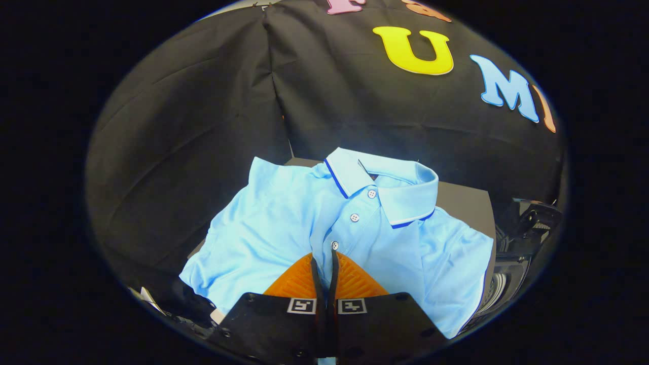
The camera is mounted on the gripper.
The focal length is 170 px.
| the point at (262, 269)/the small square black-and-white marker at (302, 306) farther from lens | point at (262, 269) |
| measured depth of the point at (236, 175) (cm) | 61 |
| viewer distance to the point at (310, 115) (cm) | 59 |
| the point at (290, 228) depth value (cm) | 18 |
